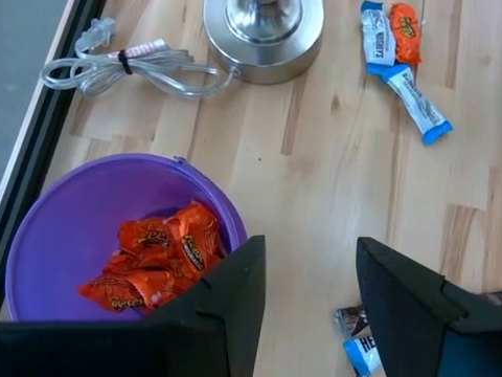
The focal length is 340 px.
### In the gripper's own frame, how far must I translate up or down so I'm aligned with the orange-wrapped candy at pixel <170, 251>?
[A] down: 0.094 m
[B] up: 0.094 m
[A]

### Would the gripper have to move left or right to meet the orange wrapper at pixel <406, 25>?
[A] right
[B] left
[A]

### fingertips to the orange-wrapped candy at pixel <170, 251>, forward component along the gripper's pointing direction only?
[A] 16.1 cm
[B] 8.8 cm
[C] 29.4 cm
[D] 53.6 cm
[A]

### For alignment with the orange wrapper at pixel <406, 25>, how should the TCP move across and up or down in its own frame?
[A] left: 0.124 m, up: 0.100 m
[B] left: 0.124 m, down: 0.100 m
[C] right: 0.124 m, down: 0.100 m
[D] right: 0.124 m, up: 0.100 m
[D]

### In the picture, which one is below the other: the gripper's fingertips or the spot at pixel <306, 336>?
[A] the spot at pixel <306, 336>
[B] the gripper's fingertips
[A]

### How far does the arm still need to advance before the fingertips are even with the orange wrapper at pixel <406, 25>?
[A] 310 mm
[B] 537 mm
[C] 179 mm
[A]

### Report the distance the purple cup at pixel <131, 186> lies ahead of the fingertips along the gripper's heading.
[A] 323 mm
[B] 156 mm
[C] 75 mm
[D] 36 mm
[B]

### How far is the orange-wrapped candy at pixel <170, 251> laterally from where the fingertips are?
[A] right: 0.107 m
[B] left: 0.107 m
[B]

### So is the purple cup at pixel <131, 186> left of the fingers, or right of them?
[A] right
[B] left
[B]

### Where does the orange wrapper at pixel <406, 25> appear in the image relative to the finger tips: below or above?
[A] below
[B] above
[B]

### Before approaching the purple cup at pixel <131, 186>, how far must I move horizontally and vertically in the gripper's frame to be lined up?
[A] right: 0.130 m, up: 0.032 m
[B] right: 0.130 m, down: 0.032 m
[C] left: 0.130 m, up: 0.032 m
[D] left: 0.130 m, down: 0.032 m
[D]

